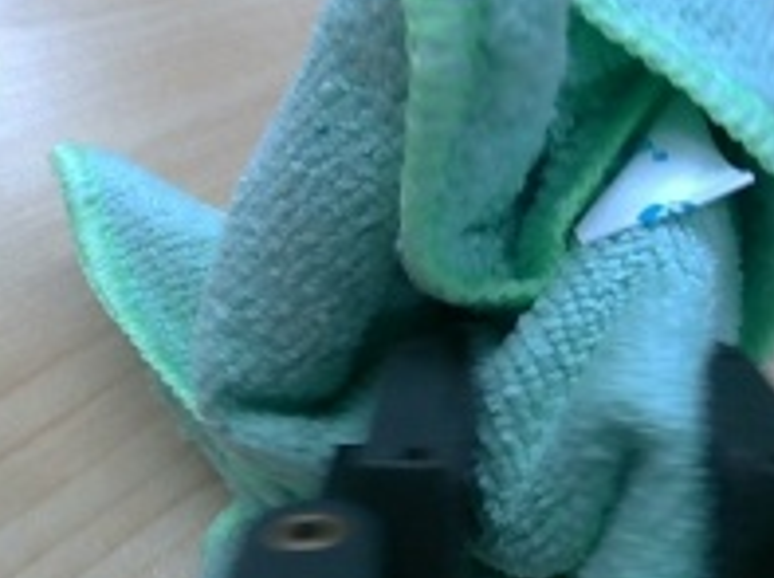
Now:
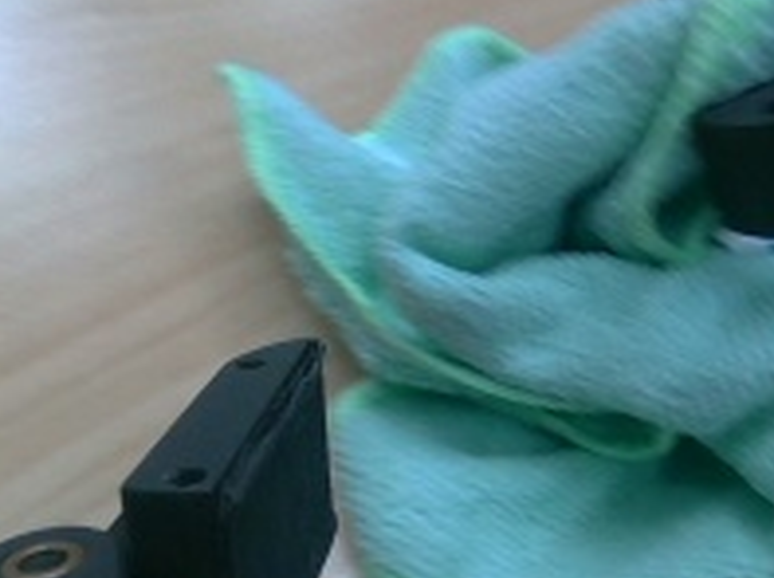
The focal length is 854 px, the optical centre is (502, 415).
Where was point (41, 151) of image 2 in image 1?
out of view
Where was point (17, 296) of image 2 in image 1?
out of view
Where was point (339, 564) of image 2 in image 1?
out of view
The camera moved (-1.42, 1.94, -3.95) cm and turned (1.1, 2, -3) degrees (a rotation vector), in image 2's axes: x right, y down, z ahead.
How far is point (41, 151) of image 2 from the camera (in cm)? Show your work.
Same point in image 1: out of view, so can't triangulate
Depth ≈ 20.1 cm
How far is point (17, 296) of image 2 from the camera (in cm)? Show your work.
Same point in image 1: out of view, so can't triangulate
Depth ≈ 17.4 cm
